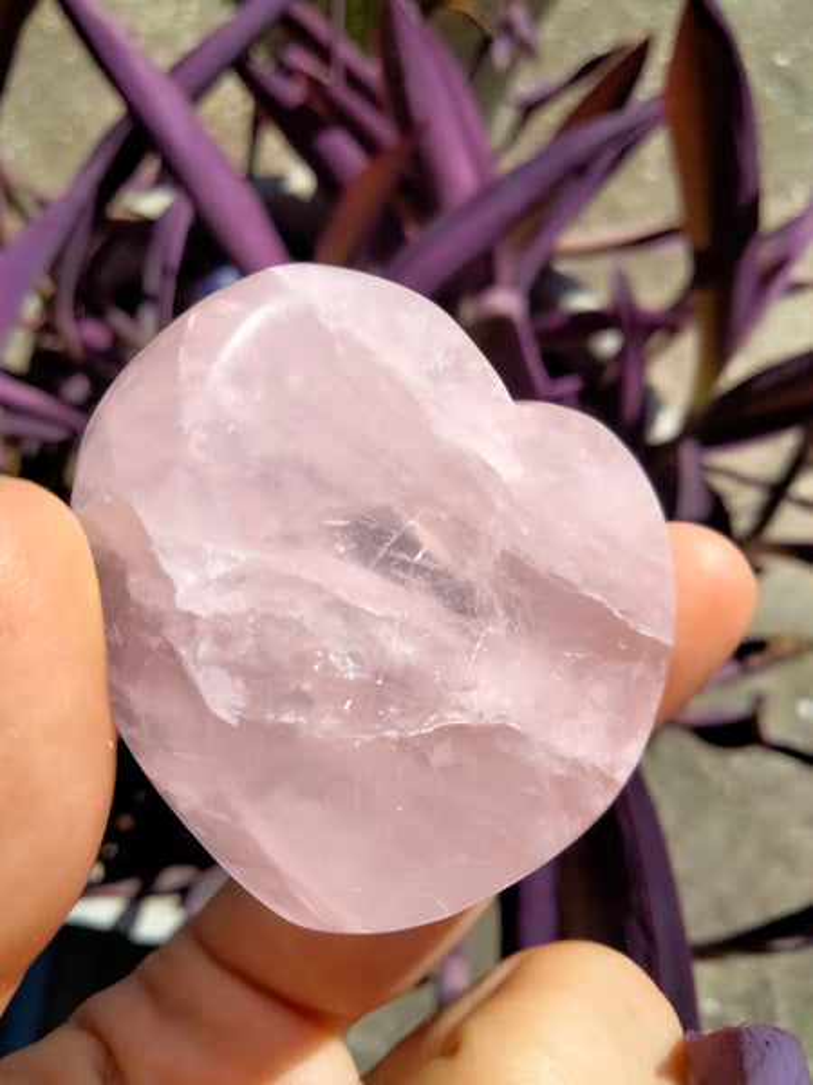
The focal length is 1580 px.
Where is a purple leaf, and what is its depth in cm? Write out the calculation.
Pixel: (512, 199)
Endpoints: (396, 279), (656, 102)
Size in pixels = √((656 − 396)² + (279 − 102)²) = 315 px
Actual size ≈ 7.0 cm
Distance = focal length × actual size ÷ size in pixels = 1580 × 7.0 ÷ 315 = 35.1 cm
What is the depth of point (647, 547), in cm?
28.7
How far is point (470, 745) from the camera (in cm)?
27.1
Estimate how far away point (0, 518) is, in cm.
25.4
